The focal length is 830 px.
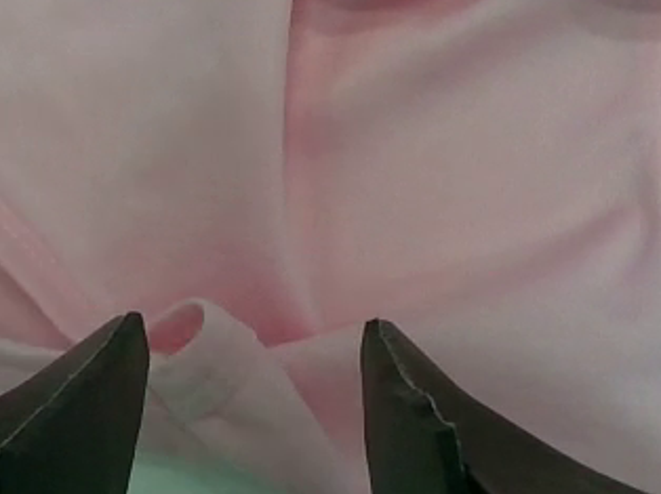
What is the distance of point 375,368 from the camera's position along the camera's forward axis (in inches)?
5.39

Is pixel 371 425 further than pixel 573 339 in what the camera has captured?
No

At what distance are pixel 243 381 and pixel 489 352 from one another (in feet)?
0.214

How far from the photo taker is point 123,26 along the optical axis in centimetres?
21.1

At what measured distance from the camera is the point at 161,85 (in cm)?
21.0

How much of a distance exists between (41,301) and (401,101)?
0.106 meters

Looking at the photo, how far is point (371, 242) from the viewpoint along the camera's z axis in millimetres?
206

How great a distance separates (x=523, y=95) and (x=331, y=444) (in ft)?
0.313

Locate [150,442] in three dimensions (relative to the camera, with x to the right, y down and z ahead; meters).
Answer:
(-0.046, 0.050, 0.209)

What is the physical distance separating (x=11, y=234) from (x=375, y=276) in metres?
0.096

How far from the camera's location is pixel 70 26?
213 millimetres

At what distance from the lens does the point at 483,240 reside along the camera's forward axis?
204 mm

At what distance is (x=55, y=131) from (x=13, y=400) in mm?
125

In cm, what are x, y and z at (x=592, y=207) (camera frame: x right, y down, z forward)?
(6.3, -1.0, 20.2)

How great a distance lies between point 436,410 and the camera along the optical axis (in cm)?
10.3

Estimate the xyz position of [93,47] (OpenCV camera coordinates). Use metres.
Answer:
(-0.062, -0.052, 0.212)

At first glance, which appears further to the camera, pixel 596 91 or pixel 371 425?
pixel 596 91

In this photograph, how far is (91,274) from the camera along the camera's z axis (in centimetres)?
21.2

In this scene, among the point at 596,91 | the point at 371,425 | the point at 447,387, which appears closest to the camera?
the point at 447,387

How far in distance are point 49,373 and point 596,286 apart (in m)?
0.135

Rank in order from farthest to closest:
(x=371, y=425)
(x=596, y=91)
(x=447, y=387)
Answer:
(x=596, y=91), (x=371, y=425), (x=447, y=387)

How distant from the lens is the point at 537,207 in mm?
203

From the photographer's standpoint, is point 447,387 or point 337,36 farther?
point 337,36
